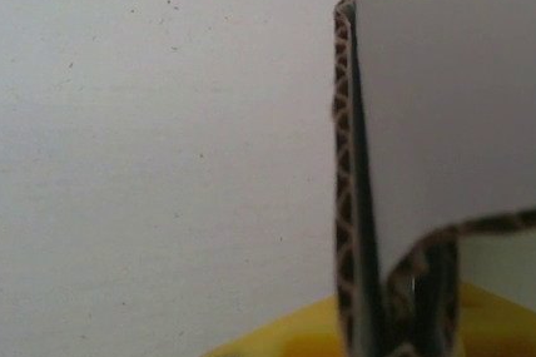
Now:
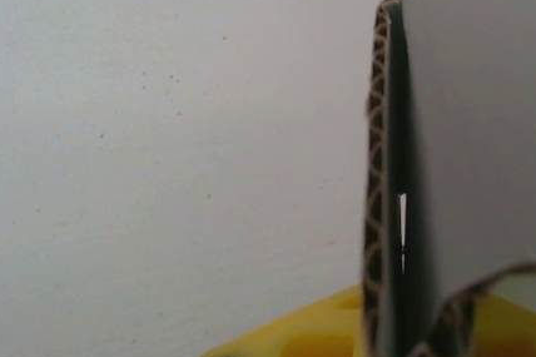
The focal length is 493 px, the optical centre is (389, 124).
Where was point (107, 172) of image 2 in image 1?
[75, 108]
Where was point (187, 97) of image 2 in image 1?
[188, 26]
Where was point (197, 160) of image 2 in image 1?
[193, 106]
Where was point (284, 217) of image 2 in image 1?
[298, 189]
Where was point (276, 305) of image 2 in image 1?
[277, 301]
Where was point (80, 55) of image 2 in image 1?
out of view
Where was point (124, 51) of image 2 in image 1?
out of view
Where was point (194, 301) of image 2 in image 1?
[172, 286]
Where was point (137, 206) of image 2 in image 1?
[109, 155]
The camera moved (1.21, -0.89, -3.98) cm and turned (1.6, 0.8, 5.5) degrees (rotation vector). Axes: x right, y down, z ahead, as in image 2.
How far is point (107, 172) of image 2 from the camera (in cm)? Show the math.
Match in image 1: (75, 108)
Lens distortion: small
Corrected for the turn = (75, 108) rotated by (-1.6, -0.8, -5.5) degrees = (66, 152)
Parallax in x = 66 - 107 = -41 px
Pixels from centre = 66 - 389 = -323 px
Depth = (focal length × move right - pixels from centre × move ahead) / parallax = (493 × 1.21 - (-323) × (-3.98)) / (-41) = (596.53 - 1285.54) / (-41) = -689.01 / (-41) = 16.8 cm
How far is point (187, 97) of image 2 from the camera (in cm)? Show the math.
Match in image 1: (188, 26)
Lens distortion: small
Corrected for the turn = (188, 26) rotated by (-1.6, -0.8, -5.5) degrees = (173, 60)
Parallax in y = 60 - 97 = -37 px
Pixels from centre = 60 - 124 = -64 px
Depth = (focal length × move down - pixels from centre × move ahead) / parallax = (493 × (-0.89) - (-64) × (-3.98)) / (-37) = (-438.77 - 254.72) / (-37) = -693.49 / (-37) = 18.7 cm
